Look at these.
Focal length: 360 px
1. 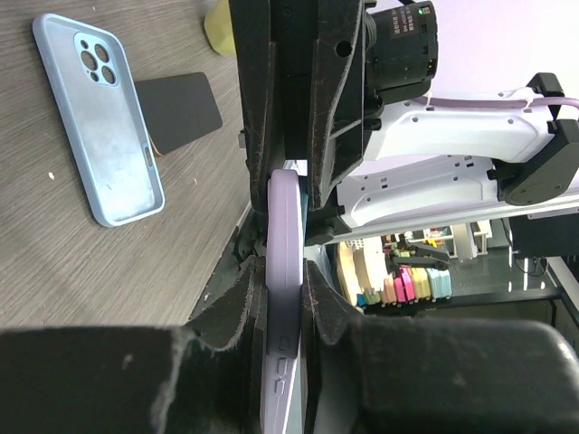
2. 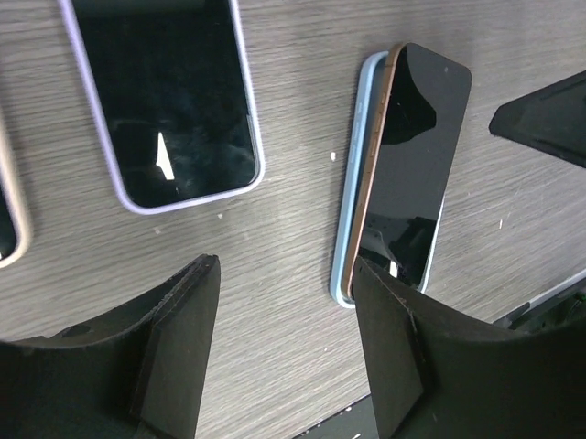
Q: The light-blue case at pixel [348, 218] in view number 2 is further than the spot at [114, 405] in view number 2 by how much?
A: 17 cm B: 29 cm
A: A
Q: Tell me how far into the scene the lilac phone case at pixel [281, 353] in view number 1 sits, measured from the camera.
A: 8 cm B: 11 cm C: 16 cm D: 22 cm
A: B
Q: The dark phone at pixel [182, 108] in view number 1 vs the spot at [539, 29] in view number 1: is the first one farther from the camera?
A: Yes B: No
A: B
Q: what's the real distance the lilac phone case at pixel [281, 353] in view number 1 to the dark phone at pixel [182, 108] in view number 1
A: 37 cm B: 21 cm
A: A
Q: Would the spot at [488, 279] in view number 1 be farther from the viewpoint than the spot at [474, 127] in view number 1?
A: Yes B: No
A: A
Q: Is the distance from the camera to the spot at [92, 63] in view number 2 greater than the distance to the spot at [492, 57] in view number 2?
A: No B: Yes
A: A
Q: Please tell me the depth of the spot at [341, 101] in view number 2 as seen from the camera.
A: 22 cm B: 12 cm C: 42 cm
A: A
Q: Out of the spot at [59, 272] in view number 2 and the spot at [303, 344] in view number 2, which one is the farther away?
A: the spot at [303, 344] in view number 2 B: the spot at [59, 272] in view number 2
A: A
